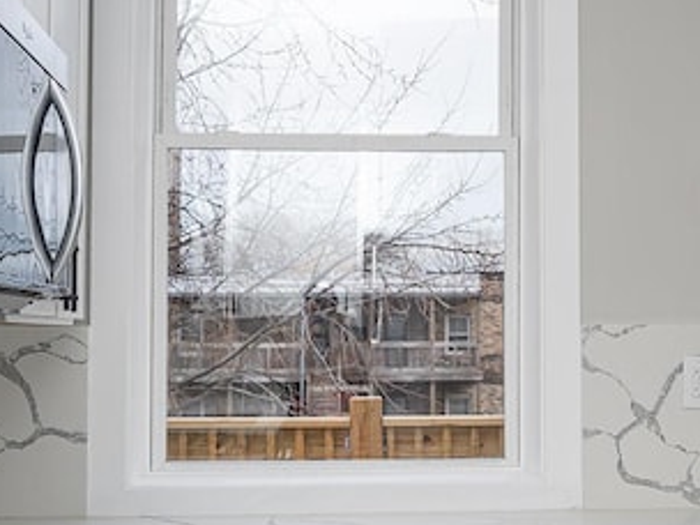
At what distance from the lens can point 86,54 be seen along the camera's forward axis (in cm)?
293

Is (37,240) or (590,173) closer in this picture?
(37,240)

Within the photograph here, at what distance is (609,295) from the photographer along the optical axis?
3.00 meters

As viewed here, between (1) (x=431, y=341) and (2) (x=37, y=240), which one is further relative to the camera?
(1) (x=431, y=341)

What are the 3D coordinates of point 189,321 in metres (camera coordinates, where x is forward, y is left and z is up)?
(3.13, 0.36, -0.13)

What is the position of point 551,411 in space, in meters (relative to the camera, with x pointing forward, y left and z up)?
(3.00, -0.45, -0.33)

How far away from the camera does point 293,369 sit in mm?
3133

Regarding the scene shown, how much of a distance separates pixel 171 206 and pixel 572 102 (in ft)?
3.06

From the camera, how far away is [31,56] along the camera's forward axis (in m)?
1.93

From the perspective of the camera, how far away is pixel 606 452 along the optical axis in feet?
9.73

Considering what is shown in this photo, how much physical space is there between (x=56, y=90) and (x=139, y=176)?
1.06m

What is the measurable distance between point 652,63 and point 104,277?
130 centimetres

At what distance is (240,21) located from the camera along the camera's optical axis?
3.18 m

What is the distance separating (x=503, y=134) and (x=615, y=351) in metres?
0.57

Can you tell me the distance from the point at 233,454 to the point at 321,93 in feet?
2.79

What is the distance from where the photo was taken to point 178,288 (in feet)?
10.3

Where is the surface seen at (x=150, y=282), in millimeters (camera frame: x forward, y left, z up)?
(3099, 443, -44)

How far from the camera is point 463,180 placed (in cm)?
315

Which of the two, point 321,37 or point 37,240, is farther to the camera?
point 321,37

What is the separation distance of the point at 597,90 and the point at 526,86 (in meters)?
0.18

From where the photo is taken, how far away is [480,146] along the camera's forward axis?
313cm
